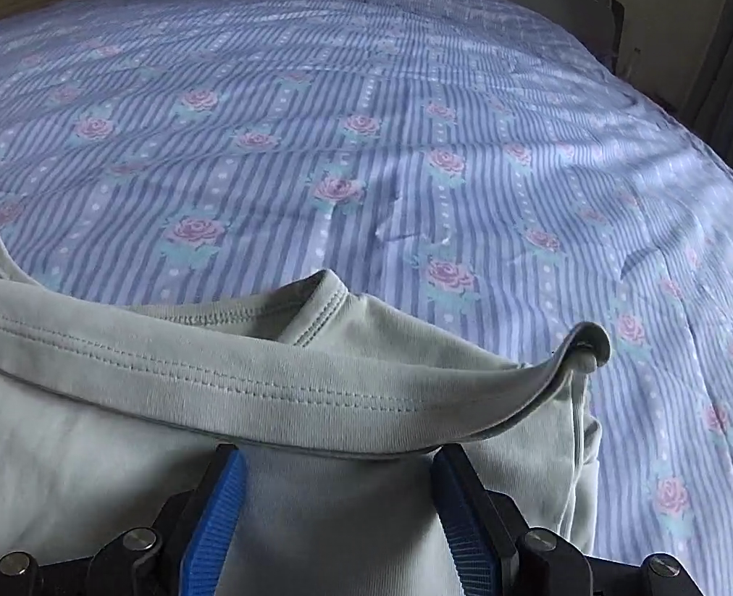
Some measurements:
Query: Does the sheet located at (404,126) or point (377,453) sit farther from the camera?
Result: the sheet located at (404,126)
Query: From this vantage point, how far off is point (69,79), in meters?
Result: 0.277 m
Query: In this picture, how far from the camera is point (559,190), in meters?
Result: 0.269 m
